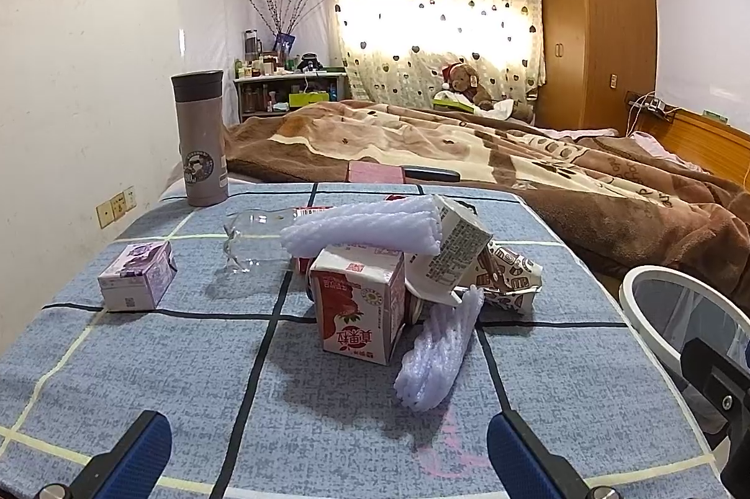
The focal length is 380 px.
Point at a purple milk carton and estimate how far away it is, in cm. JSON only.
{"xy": [138, 278], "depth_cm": 29.0}
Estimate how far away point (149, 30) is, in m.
1.22
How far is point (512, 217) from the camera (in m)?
0.46
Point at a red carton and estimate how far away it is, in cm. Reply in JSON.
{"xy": [358, 283], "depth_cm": 21.8}
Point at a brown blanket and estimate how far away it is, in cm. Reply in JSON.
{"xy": [624, 207], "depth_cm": 65.0}
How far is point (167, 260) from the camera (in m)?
0.33
